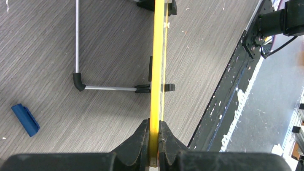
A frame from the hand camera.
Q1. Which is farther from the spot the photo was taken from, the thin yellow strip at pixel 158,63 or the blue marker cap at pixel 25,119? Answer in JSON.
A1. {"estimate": "blue marker cap"}

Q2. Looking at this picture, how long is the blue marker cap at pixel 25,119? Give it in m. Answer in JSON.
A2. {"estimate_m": 0.041}

